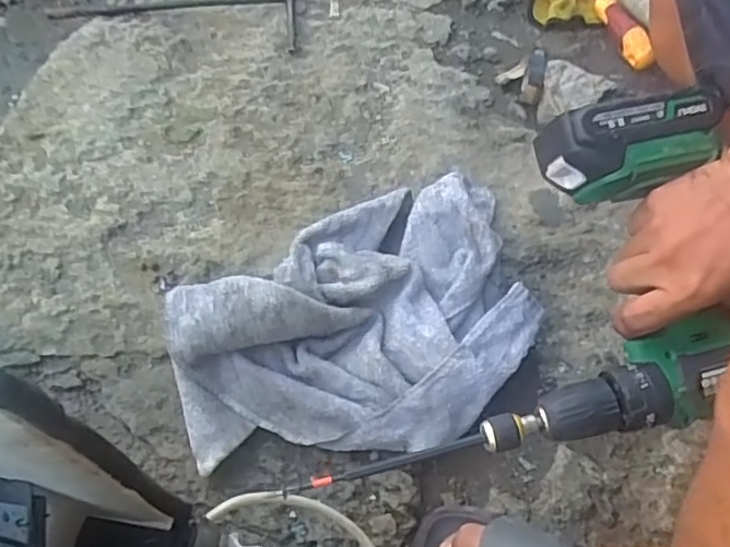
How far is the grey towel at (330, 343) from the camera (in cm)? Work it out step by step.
Edges: (184, 424), (540, 305)
True span ≈ 33.3 cm
Span in the image = √((540 − 184)² + (424 − 305)²) = 375 px
Focal length ≈ 650 px
Distance = focal length × true span / span in the image = 650 × 33.3 / 375 = 57.7 cm
